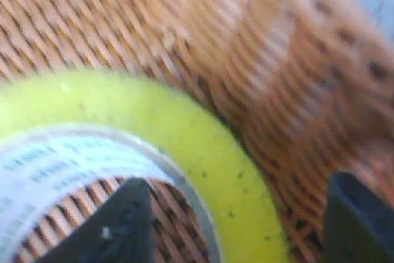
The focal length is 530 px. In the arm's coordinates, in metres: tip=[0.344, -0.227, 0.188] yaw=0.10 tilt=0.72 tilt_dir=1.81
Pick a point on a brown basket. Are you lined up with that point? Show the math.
Brown basket: at (243, 45)
Spot straight below the gripper: (232, 240)
Offset right in the image ≈ 0.000 m
Offset up in the image ≈ 0.061 m
Image right, in the arm's axes = (cos(yaw), sin(yaw)) = (cos(0.10), sin(0.10)) = (0.995, 0.100)
Image up, in the arm's axes = (-sin(yaw), cos(yaw)) = (-0.100, 0.995)
Move = offset right × image right + offset up × image up = 0.000 × (0.995, 0.100) + 0.061 × (-0.100, 0.995) = (-0.006, 0.061) m
Goal = tip + move = (0.344, -0.227) + (-0.006, 0.061) = (0.338, -0.166) m
Length of the move = √((-0.006)² + 0.061²) = 0.061 m
Lined up (within 0.02 m)? 0.061 ≥ 0.02, so no
